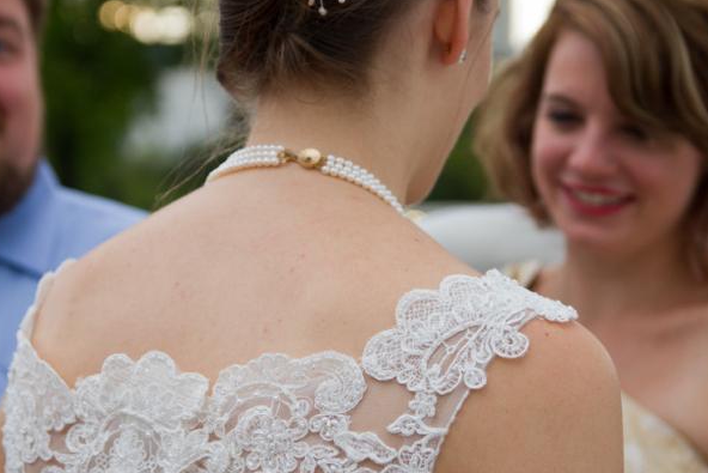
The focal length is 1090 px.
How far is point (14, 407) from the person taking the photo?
1643 millimetres

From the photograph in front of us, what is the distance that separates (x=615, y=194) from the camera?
3.01 m

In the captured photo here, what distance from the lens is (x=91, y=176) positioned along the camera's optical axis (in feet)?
64.0

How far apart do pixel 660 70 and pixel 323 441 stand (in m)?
1.90

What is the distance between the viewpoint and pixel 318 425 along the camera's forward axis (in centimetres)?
138

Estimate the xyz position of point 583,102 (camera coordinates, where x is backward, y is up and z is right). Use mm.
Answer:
(-3048, 368, 629)

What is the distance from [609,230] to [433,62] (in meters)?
1.56

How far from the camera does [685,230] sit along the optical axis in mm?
3103

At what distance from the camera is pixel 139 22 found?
20.5m

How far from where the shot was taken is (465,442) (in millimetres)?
1336

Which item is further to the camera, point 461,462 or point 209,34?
point 209,34

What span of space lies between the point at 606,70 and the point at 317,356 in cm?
184

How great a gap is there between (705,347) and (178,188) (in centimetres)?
165

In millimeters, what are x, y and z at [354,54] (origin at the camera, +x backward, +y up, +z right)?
(-1528, 253, 1)

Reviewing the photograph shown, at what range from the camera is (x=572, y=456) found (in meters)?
1.34

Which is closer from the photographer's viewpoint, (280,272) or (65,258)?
(280,272)

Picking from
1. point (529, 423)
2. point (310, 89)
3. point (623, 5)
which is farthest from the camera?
point (623, 5)

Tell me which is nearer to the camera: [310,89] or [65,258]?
[310,89]

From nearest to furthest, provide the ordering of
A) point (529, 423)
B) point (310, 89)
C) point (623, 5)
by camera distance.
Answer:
point (529, 423) < point (310, 89) < point (623, 5)

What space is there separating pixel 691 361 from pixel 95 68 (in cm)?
1813

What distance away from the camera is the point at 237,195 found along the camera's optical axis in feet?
5.07

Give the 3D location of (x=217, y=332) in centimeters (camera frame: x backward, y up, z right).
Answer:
(-144, -13, -18)

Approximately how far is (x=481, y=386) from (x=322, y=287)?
0.78 feet
